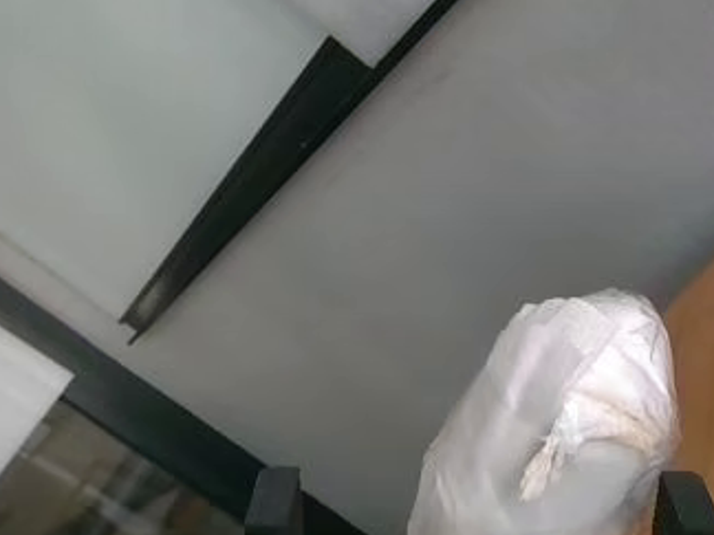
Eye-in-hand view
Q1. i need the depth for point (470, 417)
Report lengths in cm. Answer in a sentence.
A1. The camera sees point (470, 417) at a depth of 16.4 cm.

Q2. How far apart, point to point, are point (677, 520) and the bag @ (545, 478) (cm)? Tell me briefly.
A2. Straight-line distance, point (677, 520) to the bag @ (545, 478): 2.4 cm.

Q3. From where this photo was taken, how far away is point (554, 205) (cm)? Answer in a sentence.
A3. Point (554, 205) lies at roughly 76.3 cm from the camera.

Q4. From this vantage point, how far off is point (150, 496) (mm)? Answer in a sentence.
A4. In this image, the depth of point (150, 496) is roughly 4020 mm.

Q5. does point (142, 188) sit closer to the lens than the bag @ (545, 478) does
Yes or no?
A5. no

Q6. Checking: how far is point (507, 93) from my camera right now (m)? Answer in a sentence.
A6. The distance between the lens and point (507, 93) is 0.679 m.

